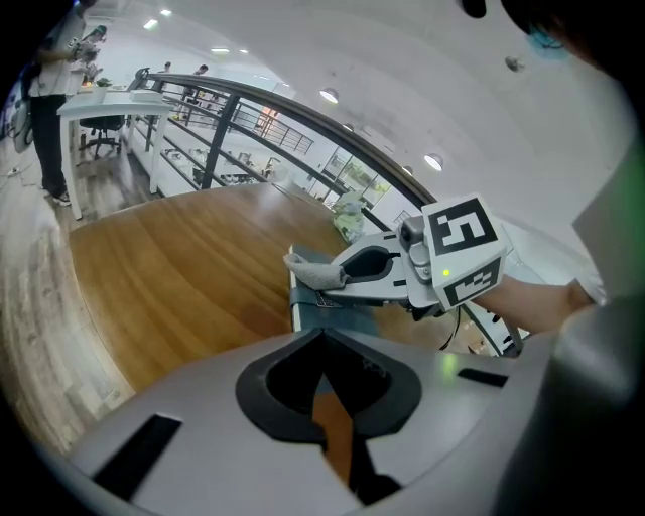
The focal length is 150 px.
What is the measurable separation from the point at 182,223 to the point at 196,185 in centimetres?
114.1

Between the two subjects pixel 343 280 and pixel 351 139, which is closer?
pixel 343 280

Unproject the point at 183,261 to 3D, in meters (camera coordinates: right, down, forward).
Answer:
(-0.156, 0.007, 0.138)

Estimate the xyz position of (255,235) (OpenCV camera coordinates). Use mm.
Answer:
(-107, -33, 235)

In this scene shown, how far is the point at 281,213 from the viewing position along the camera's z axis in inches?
12.96

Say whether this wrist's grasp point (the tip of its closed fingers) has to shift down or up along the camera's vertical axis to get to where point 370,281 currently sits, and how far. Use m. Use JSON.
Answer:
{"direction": "up", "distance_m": 0.025}

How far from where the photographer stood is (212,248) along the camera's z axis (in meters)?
0.172

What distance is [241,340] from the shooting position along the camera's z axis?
0.410 feet

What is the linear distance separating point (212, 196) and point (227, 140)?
181.17 inches

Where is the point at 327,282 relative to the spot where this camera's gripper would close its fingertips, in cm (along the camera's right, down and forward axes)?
(-0.2, -2.3, 5.7)

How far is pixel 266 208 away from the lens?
0.311 m

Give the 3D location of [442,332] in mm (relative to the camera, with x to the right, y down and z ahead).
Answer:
(378, 240, 373)

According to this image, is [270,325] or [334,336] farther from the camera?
[270,325]

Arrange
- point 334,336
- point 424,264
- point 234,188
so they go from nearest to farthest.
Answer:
1. point 334,336
2. point 424,264
3. point 234,188

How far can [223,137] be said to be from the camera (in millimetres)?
675

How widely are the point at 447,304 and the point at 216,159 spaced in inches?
46.57

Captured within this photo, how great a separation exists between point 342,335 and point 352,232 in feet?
1.067

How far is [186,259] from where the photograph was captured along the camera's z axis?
0.142 m

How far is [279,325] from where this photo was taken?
15.9 centimetres

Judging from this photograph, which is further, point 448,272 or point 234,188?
point 234,188

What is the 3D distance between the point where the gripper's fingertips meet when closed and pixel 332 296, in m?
0.071

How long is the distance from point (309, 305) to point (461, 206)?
0.634 ft

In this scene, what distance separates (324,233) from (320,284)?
0.220 metres

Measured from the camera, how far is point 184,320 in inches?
4.12

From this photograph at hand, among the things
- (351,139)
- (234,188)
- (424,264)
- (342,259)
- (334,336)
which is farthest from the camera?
(351,139)

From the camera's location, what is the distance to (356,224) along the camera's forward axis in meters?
0.393

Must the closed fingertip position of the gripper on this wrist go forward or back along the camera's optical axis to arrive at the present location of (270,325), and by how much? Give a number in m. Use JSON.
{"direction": "forward", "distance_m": 0.043}
